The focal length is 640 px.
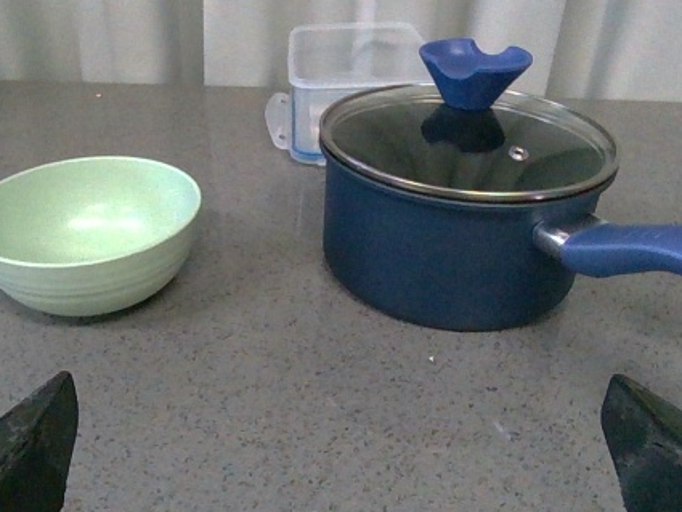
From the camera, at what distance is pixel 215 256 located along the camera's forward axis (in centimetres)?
41.9

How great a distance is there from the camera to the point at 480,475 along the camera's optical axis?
0.281m

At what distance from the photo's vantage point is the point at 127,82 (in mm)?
733

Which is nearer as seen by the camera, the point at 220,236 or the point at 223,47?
the point at 220,236

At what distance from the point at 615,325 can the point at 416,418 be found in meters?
0.145

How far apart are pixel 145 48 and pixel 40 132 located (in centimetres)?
17.6

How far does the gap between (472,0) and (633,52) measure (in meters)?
0.187

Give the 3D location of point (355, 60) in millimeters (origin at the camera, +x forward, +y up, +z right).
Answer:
(727, 222, 15)

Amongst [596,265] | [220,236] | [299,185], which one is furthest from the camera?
[299,185]

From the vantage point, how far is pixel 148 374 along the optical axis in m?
0.318

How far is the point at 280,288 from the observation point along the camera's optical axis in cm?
39.1

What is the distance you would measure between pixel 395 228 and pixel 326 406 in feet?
0.320

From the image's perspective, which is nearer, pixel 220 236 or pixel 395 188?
pixel 395 188

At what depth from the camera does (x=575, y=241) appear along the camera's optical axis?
1.022ft

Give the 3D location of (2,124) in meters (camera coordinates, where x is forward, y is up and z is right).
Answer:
(0.612, 0.133, -0.343)

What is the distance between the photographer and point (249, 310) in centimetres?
37.0

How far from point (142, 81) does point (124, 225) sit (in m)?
0.381

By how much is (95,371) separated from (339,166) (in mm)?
167

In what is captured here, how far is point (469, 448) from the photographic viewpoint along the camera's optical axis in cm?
29.3

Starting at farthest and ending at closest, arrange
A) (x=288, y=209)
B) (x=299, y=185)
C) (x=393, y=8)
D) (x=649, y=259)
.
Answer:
1. (x=393, y=8)
2. (x=299, y=185)
3. (x=288, y=209)
4. (x=649, y=259)

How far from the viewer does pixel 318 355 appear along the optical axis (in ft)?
1.118

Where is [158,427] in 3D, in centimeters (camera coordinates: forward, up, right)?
(29.0, -8.0, -8.5)

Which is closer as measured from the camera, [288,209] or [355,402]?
[355,402]
